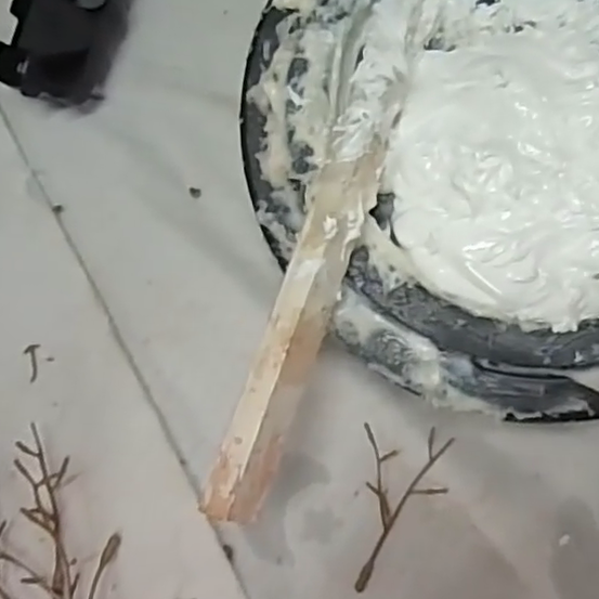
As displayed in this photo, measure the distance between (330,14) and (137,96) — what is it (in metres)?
0.121

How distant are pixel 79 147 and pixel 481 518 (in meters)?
0.278

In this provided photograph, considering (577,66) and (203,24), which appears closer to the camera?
(577,66)

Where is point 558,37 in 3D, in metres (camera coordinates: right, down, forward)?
(0.123, -0.125, 0.297)

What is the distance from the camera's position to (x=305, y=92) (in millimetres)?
305

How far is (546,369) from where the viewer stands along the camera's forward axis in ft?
0.921

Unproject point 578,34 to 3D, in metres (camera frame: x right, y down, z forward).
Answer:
(0.134, -0.128, 0.298)

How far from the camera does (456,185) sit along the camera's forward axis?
11.15 inches

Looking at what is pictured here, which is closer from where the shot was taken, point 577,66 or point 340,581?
point 577,66

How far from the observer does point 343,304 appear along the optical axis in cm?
29.9

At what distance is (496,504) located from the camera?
312 mm

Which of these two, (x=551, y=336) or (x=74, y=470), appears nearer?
(x=551, y=336)

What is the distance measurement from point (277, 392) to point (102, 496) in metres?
0.133

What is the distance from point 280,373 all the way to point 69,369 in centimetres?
14.4

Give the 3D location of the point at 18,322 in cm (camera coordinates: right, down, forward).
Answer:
(-14.2, 1.0, 36.3)

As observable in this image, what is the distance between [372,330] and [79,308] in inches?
6.23

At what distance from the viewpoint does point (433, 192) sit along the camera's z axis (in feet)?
0.961

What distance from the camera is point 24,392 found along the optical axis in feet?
1.182

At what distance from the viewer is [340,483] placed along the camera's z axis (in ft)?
1.099

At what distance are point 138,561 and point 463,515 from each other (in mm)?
158

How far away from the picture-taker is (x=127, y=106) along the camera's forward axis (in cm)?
36.4
